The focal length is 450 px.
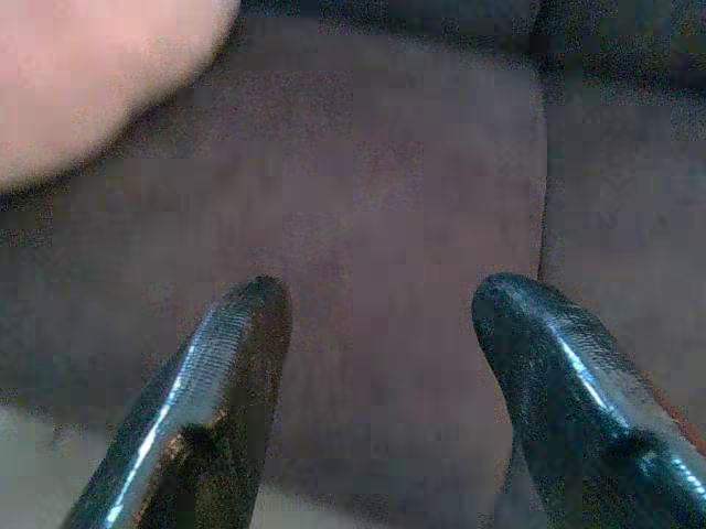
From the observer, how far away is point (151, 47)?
0.35 metres

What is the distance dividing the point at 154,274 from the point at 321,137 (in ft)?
0.59

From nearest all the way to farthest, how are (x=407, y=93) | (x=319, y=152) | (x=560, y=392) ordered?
(x=560, y=392), (x=319, y=152), (x=407, y=93)

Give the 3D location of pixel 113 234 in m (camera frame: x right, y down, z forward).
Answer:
(-0.179, -0.020, 0.325)

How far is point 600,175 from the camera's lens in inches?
16.18

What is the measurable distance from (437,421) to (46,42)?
350 mm

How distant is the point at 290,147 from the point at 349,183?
62 mm

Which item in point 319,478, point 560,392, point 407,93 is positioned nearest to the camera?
point 560,392

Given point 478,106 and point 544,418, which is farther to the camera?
point 478,106

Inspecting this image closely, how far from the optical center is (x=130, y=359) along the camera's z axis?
0.31m

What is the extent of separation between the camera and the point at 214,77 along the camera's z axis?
16.75 inches

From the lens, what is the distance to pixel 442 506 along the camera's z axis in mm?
310

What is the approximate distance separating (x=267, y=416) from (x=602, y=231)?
36.9 centimetres

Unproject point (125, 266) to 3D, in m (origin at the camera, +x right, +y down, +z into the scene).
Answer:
(-0.166, 0.003, 0.317)

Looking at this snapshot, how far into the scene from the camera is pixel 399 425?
29.8 cm

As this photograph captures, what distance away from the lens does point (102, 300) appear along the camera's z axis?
1.021ft

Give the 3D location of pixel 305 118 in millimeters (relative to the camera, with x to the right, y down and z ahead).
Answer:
(-48, -129, 403)

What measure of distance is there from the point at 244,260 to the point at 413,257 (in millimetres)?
123

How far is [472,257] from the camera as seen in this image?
343 millimetres

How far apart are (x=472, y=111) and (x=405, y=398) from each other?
295 millimetres

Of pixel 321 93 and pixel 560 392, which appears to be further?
pixel 321 93

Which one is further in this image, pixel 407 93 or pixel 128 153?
pixel 407 93

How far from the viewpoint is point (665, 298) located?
0.33 meters
